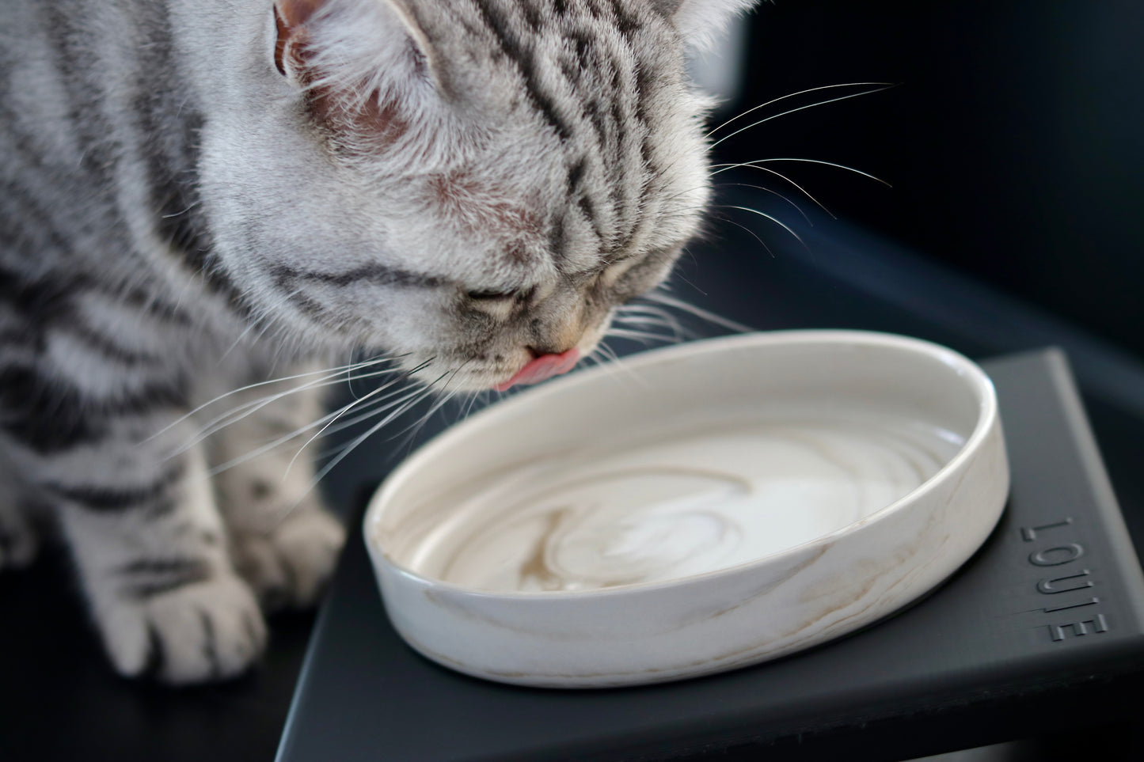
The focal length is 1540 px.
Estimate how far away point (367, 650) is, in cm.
35.6
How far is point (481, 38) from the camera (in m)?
0.319
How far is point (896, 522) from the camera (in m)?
0.310
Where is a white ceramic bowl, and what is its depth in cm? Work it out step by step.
Location: (690, 509)
Opposite edges: (379, 578), (1001, 436)
Size in pixels = √((1001 - 379)² + (578 - 436)²) = 638 px
Real size ≈ 15.5 cm
Distance from the camera = focal length × real size / size in pixels = 1540 × 15.5 / 638 = 37.4 cm
